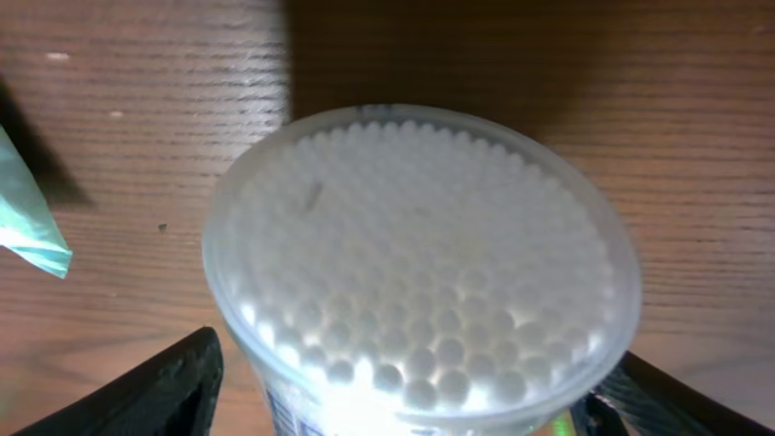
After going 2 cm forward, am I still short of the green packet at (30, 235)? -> yes
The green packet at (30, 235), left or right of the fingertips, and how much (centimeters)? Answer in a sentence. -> To be in line with the green packet at (30, 235), the fingertips should slide 10.7 cm left.
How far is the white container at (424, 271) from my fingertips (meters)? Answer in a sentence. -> The gap between the jaw tips and the white container at (424, 271) is about 0.031 m.
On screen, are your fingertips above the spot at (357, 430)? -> Yes.
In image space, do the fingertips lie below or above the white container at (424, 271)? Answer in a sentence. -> In the image, the fingertips are below the white container at (424, 271).
